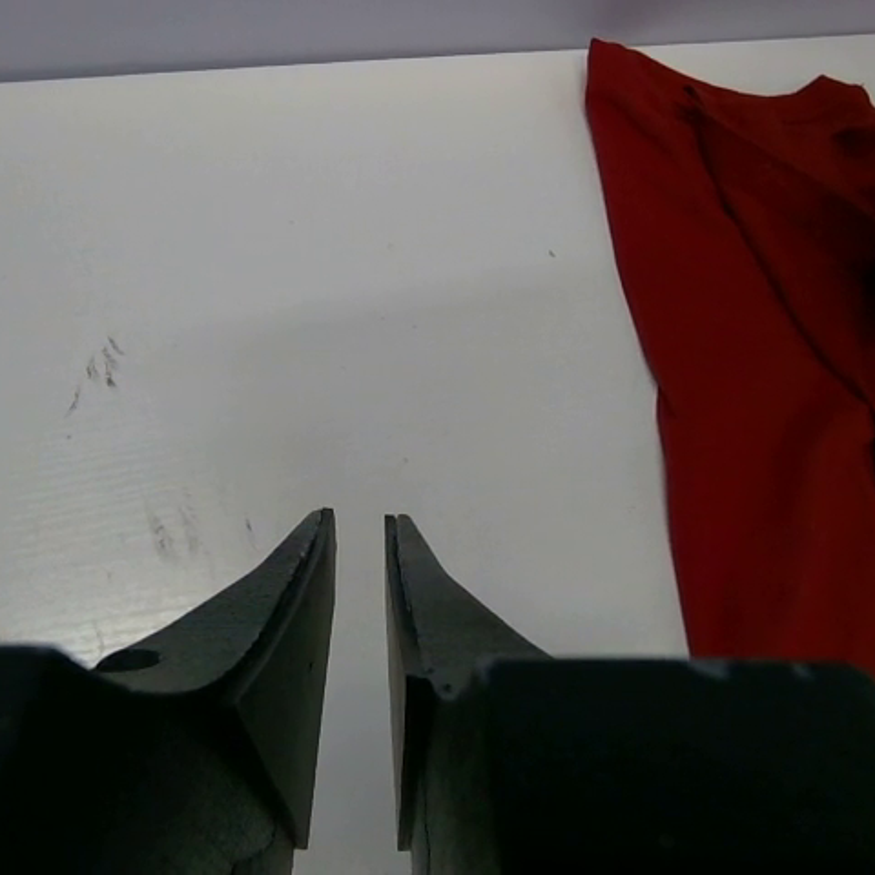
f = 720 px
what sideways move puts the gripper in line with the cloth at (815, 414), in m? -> right 0.229
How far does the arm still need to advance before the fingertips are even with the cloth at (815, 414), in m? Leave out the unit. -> 0.168
